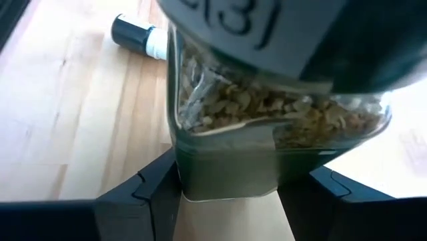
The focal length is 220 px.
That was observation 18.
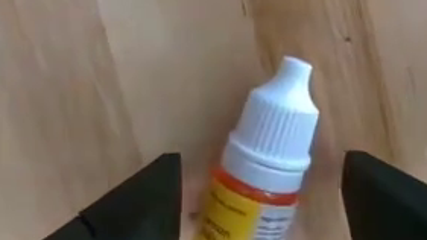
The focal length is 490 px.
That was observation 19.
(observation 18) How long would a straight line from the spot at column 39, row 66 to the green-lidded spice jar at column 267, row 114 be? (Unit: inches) 5.6 inches.
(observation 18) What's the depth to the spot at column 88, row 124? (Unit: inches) 4.5 inches.
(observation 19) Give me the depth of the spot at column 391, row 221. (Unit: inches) 3.3 inches.
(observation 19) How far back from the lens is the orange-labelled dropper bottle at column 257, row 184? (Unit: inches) 3.8 inches.
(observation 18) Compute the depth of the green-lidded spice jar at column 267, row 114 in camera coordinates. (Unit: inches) 1.9 inches.
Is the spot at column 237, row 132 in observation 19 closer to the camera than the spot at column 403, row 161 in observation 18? Yes.
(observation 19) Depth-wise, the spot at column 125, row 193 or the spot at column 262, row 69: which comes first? The spot at column 125, row 193.
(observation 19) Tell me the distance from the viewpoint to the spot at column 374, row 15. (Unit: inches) 4.0 inches.
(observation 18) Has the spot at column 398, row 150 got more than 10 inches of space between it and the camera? No.
